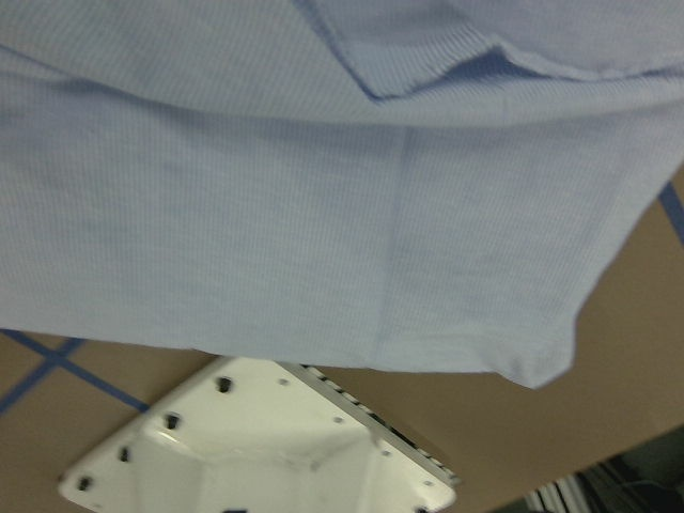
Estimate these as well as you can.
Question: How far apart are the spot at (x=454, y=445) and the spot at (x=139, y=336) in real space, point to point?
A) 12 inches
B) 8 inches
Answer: A)

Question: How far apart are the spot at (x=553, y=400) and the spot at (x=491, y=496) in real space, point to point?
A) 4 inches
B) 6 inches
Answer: B)

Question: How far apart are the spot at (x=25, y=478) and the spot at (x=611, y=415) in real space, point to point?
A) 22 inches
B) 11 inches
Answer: A)

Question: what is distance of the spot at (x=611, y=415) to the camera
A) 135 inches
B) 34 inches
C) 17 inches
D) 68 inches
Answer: C)

